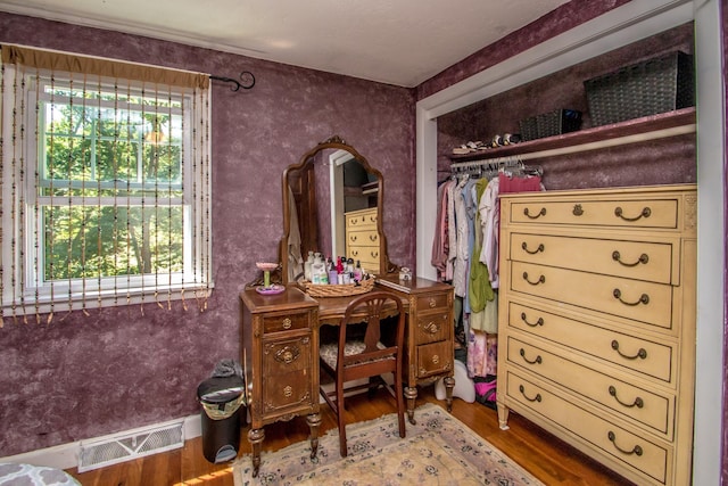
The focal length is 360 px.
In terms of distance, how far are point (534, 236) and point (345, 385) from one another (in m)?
1.83

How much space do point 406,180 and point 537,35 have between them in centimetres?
142

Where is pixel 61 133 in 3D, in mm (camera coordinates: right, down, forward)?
(-1725, -624, 2082)

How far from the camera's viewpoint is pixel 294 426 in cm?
246

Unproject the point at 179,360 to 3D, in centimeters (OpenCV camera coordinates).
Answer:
(-119, 75, 234)

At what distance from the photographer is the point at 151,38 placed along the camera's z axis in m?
2.23

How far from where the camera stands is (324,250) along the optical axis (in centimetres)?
275

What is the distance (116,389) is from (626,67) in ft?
11.1

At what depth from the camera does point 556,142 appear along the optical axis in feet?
7.70

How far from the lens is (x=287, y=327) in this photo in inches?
79.4

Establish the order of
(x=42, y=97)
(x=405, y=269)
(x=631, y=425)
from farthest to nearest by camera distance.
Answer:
(x=405, y=269) > (x=42, y=97) > (x=631, y=425)

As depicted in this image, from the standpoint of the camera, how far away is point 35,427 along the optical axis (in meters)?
2.03

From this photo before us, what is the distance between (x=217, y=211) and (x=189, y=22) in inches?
43.5

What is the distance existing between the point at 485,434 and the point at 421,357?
24.1 inches

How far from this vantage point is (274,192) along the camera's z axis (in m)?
2.61

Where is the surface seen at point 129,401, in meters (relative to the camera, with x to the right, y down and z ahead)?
(-1.43, 0.96, 2.22)

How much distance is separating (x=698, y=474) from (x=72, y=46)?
3.62 metres

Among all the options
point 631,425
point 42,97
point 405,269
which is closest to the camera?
point 631,425

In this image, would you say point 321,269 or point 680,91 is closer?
point 680,91

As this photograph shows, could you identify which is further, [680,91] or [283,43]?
[283,43]

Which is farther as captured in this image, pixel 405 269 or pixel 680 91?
pixel 405 269

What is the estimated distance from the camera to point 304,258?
2.69 metres

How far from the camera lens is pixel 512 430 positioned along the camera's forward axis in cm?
238
